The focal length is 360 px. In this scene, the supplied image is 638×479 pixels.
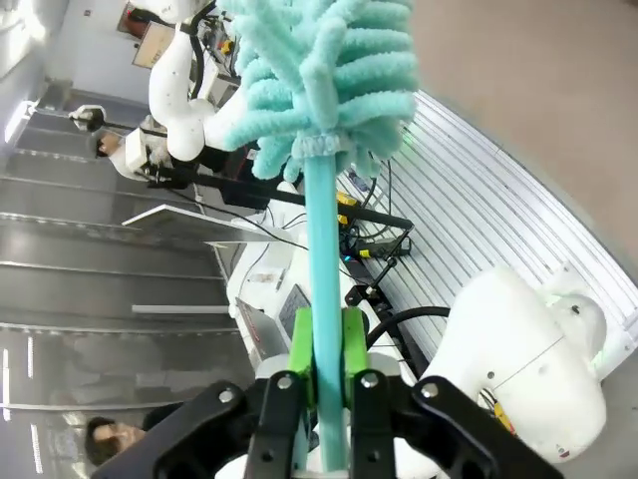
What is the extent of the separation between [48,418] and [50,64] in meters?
5.532

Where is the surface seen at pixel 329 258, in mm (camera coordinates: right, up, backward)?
(3, -4, -115)

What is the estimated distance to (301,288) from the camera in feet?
3.544

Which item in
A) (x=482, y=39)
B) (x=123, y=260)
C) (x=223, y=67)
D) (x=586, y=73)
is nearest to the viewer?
(x=586, y=73)

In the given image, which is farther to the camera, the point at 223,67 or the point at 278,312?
the point at 223,67

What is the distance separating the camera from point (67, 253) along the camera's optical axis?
2.631 meters

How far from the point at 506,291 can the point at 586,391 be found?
0.144m

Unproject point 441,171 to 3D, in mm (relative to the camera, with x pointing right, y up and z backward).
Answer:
(309, 190, -858)

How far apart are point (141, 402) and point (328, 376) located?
2.645 metres

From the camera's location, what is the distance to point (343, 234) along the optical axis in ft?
3.544

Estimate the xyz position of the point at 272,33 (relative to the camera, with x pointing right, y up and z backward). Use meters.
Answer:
(-0.014, 0.066, -0.097)

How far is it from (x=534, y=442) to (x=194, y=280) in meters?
3.270

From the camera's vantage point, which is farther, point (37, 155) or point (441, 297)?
point (37, 155)

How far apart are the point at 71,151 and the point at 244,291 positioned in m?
3.675

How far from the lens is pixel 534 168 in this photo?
54.7 cm

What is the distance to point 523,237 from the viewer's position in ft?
2.231

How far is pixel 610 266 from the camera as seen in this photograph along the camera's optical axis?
52.6 centimetres

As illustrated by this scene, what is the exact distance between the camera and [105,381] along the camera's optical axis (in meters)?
2.126

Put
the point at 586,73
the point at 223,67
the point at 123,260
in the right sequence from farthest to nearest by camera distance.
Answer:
the point at 123,260 > the point at 223,67 > the point at 586,73

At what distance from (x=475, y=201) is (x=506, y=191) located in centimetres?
8.5

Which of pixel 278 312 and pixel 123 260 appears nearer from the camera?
pixel 278 312

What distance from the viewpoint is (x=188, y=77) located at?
0.859 meters

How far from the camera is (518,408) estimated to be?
12.17 inches
